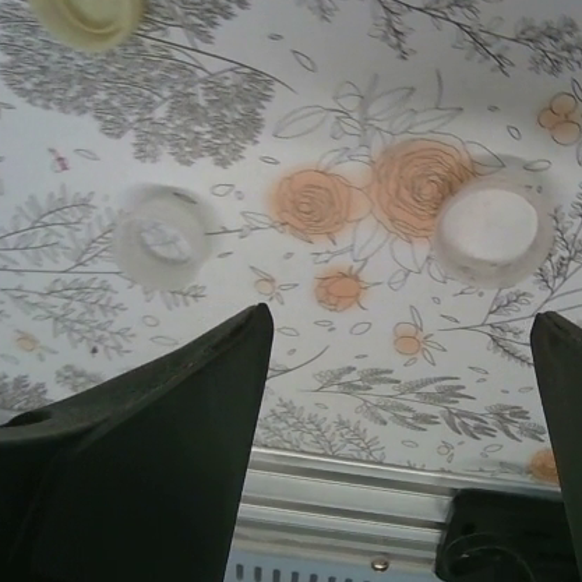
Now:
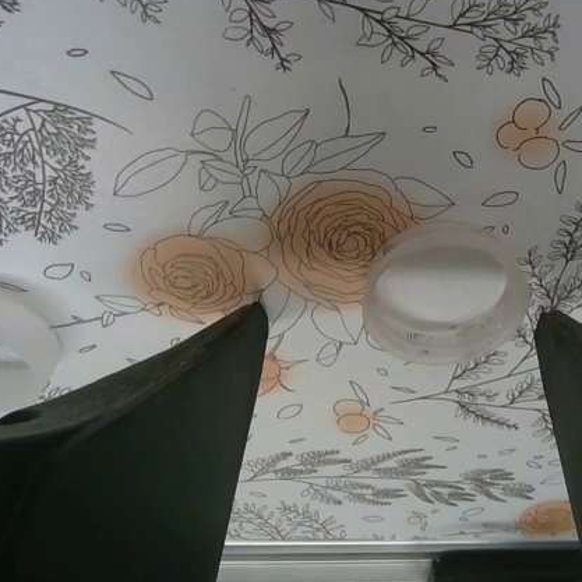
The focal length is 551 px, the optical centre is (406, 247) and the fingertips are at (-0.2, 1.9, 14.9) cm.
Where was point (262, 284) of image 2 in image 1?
[360, 215]
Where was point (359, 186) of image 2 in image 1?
[440, 145]
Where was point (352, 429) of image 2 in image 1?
[405, 350]
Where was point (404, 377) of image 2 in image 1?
[451, 307]
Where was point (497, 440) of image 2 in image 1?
[519, 377]
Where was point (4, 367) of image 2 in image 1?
[165, 262]
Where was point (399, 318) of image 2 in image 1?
[454, 254]
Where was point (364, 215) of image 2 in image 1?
[440, 168]
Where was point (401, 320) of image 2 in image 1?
[455, 255]
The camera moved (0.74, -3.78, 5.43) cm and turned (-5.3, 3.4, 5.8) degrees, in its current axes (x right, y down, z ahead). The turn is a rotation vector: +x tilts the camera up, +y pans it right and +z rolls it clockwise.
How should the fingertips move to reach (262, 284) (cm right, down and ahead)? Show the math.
In image 1: (360, 215)
Lens distortion: small
Corrected for the turn = (360, 215) rotated by (5.3, -3.4, -5.8) degrees = (321, 170)
Parallax in y = 170 − 284 = -114 px
Pixels from centre = 170 − 247 = -77 px
Depth = (focal length × move down − pixels from centre × move ahead) / parallax = (551 × (-3.78) − (-77) × 5.43) / (-114) = (-2082.78 − (-418.11)) / (-114) = -1664.67 / (-114) = 14.6 cm
Right of the camera = (x − centre x) × depth / focal length = (262 − 406) × 14.6 / 551 = -3.8 cm
Down from the camera = (y − centre y) × depth / focal length = (284 − 247) × 14.6 / 551 = 1.0 cm
Offset = (right, down, depth) − fingertips = (-3.8, 1.0, 14.6) − (-0.2, 1.9, 14.9) = (-3.6, -0.9, -0.3) cm
Would closing now pinch that exact spot? maybe
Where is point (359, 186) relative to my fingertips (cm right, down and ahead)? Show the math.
In image 1: (440, 145)
Lens distortion: small
Corrected for the turn = (440, 145) rotated by (5.3, -3.4, -5.8) degrees = (394, 90)
Parallax in y = 90 − 186 = -96 px
Pixels from centre = 90 − 247 = -157 px
Depth = (focal length × move down − pixels from centre × move ahead) / parallax = (551 × (-3.78) − (-157) × 5.43) / (-96) = (-2082.78 − (-852.51)) / (-96) = -1230.27 / (-96) = 12.8 cm
Right of the camera = (x − centre x) × depth / focal length = (359 − 406) × 12.8 / 551 = -1.1 cm
Down from the camera = (y − centre y) × depth / focal length = (186 − 247) × 12.8 / 551 = -1.4 cm
Offset = (right, down, depth) − fingertips = (-1.1, -1.4, 12.8) − (-0.2, 1.9, 14.9) = (-0.9, -3.3, -2.1) cm
Would closing now pinch that exact spot? no
